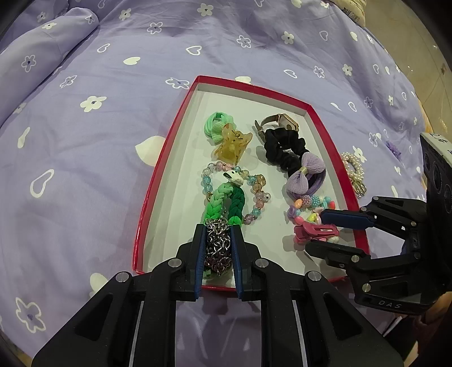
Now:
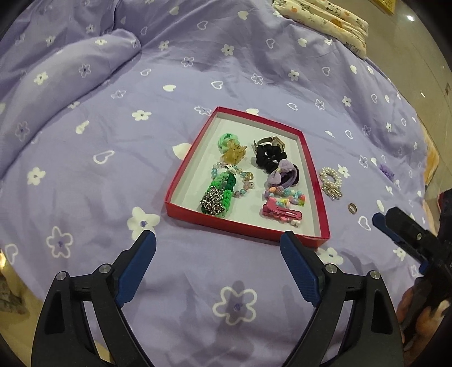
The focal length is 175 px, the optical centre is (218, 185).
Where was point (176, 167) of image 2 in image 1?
[144, 184]
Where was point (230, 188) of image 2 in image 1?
[238, 214]
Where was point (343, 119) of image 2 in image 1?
[344, 89]
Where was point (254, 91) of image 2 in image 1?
[242, 55]
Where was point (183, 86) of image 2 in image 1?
[149, 57]
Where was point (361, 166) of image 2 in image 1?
[371, 146]
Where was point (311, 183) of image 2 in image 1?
[338, 180]
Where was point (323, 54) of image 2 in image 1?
[319, 17]
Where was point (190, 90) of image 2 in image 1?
[159, 60]
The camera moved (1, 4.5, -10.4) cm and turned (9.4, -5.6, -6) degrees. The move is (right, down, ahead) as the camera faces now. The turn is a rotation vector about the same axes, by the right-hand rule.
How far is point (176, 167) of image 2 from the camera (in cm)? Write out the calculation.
In image 1: (144, 184)
Lens distortion: too large to triangulate
Depth by eye ≈ 25.8 cm
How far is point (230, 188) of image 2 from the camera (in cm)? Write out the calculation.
In image 1: (238, 214)
Lens distortion: small
With the camera's turn undone = (238, 214) rotated by (-9.4, 5.6, 6) degrees = (252, 248)
Parallax in y = 248 - 188 = 60 px
Pixels from centre = 248 - 185 = 63 px
Depth = (focal length * move down - pixels from centre * move ahead) / parallax = (175 * 4.5 - 63 * (-10.4)) / 60 = (787.5 - (-655.2)) / 60 = 1442.7 / 60 = 24.0 cm
